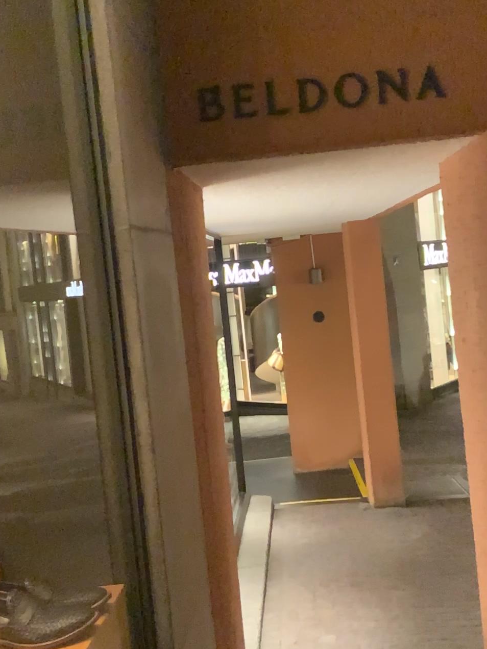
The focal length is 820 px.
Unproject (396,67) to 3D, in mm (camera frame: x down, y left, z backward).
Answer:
(-732, -436, -2277)

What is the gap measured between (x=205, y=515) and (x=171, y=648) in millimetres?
768

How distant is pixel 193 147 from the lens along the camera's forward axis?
2.33 m

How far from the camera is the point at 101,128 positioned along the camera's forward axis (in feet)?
5.95

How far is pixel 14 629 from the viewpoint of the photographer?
1.59 m

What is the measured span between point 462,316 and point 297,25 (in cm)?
114

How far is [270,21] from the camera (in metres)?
2.28

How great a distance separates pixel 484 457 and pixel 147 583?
1.14 meters

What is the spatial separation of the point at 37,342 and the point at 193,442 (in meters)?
0.67

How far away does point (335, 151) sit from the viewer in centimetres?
236

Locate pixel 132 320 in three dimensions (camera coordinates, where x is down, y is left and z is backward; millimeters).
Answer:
(-11, 252, -1871)

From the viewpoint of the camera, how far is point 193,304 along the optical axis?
245 centimetres

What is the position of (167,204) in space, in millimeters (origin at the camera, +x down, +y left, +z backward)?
(-350, 223, -2382)

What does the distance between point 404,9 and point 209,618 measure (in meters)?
1.90

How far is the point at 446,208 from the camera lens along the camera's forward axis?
2.84 m

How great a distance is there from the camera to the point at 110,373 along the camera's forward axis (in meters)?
1.85

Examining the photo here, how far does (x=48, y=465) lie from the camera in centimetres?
188

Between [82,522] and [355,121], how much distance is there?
130 cm
